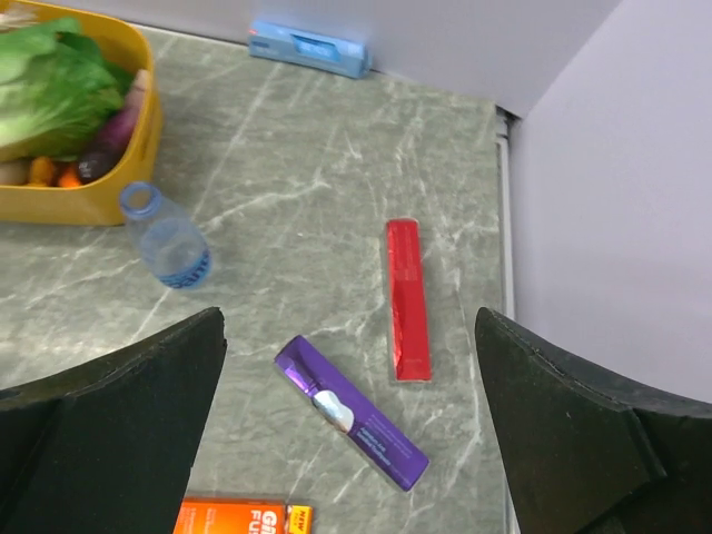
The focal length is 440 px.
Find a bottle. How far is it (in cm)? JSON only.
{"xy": [171, 245], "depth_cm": 40.3}
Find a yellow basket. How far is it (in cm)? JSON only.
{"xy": [87, 205], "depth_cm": 42.7}
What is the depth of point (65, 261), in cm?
48.1
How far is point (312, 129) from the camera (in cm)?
59.7
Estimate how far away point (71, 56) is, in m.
0.39
